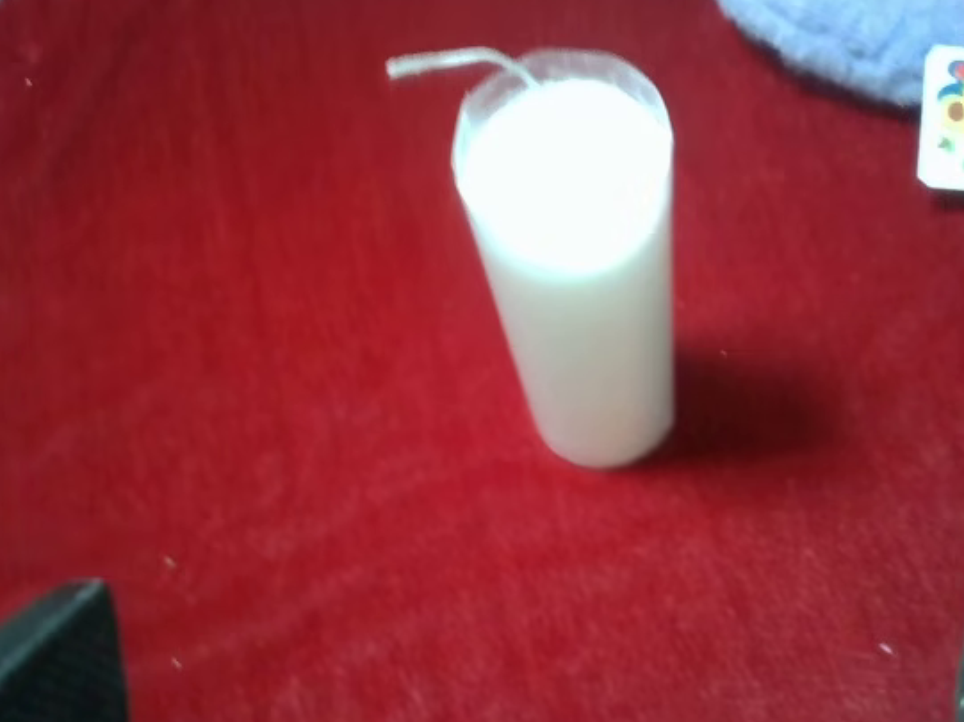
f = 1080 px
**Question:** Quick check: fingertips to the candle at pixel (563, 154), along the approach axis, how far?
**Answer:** Still 137 millimeters.

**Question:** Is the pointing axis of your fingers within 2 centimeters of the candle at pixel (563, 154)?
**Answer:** no

